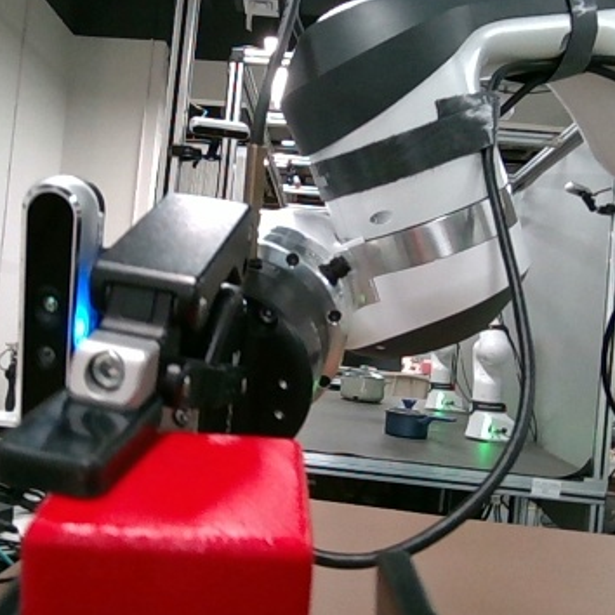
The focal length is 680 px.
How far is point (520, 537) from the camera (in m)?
1.249
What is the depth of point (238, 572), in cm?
11.5
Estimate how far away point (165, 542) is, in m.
0.115
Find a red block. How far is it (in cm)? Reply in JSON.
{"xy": [165, 588], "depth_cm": 11.5}
